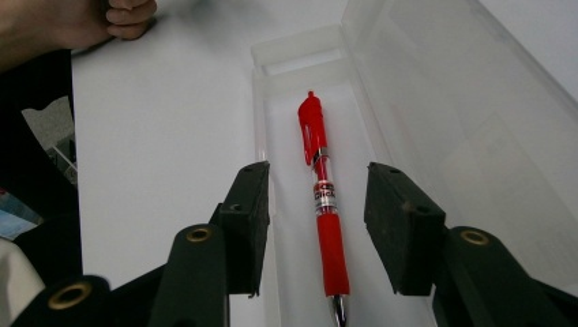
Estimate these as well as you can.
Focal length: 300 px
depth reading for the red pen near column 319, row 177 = 166 millimetres
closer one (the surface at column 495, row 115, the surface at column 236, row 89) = the surface at column 495, row 115
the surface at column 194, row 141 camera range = 217 millimetres
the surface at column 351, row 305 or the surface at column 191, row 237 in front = the surface at column 191, row 237
